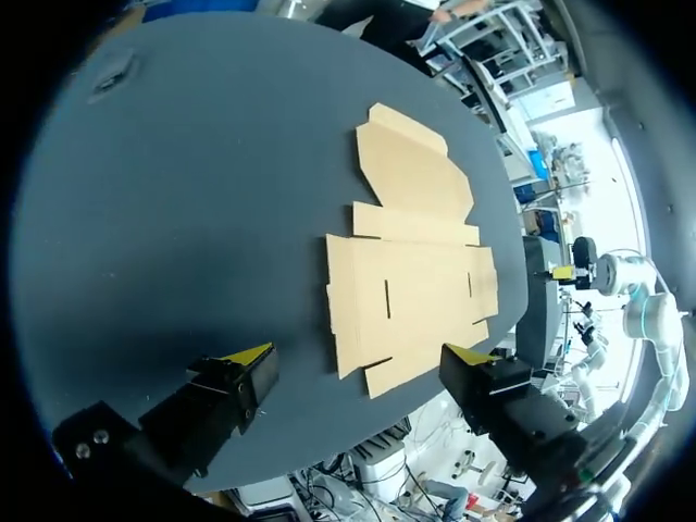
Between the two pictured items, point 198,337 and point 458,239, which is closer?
point 198,337

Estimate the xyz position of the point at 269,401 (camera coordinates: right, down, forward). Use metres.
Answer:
(-0.081, 0.121, 0.172)

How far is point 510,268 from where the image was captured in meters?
0.52

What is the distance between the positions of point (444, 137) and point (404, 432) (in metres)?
1.43

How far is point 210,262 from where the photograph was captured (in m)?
0.16

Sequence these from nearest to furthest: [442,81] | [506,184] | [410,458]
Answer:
[506,184] → [410,458] → [442,81]

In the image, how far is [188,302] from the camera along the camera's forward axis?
0.15 m

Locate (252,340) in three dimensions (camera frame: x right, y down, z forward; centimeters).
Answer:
(-8.9, 6.1, 17.4)

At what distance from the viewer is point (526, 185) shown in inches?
113.00

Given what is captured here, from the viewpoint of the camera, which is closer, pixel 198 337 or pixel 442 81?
pixel 198 337

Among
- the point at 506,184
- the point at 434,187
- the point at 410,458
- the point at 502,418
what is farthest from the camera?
the point at 410,458

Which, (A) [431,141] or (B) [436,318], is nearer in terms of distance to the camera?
(B) [436,318]

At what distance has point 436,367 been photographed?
0.987 feet

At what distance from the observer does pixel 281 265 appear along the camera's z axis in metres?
0.20

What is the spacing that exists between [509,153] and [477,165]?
3.28m

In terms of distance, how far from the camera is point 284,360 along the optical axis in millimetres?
187

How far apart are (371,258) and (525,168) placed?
5.979 ft

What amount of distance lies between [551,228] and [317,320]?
429.5 cm

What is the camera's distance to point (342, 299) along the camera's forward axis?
0.735 feet

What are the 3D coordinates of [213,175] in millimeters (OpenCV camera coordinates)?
(-131, -85, 165)

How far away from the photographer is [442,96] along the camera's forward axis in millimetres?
445

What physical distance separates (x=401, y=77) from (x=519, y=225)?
0.59 meters

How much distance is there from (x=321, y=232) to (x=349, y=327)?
100mm
